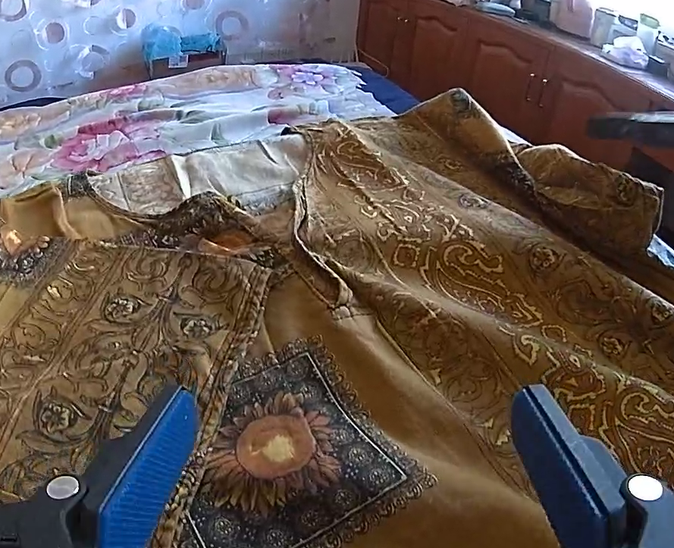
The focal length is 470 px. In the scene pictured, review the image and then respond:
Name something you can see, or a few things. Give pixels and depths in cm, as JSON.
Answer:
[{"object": "floral-quilted bed", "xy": [120, 128], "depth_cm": 98.6}]

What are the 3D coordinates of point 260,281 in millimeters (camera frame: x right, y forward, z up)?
(-40, 244, -4)

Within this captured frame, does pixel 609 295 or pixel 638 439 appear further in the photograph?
pixel 609 295

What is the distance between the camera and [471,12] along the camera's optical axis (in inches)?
57.84

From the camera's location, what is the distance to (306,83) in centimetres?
128.4

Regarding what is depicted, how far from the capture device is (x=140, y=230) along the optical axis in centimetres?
27.9

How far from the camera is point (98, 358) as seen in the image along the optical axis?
0.661 feet

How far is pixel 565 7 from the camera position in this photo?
53.63 inches

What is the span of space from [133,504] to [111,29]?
2003 millimetres

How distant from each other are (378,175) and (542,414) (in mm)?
271

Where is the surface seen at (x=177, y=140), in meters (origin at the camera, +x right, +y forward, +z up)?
(-0.351, 0.954, 0.290)

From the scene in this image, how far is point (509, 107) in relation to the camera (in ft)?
4.843

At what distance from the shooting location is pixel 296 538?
0.157 metres

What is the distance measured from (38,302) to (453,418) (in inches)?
8.74

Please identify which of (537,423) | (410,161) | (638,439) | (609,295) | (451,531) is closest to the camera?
(537,423)

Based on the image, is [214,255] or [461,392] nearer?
[461,392]

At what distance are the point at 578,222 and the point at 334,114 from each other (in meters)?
0.900

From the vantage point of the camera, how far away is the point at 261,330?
0.230 meters
